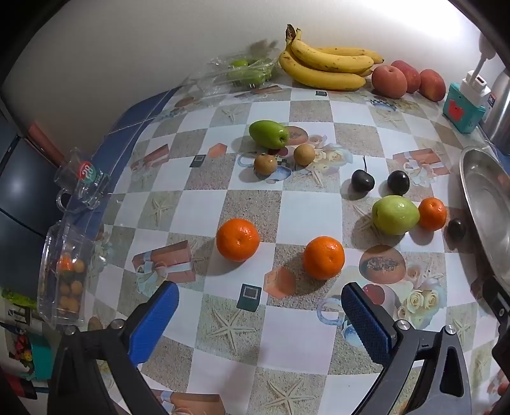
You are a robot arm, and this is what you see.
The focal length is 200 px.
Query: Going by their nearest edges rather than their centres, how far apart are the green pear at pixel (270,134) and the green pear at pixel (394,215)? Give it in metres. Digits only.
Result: 0.128
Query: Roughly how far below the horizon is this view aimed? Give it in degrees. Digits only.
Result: 59
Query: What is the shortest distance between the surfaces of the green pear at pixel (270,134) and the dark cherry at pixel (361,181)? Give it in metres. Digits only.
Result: 0.090
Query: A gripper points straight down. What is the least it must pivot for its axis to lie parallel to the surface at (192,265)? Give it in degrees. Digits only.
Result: 90
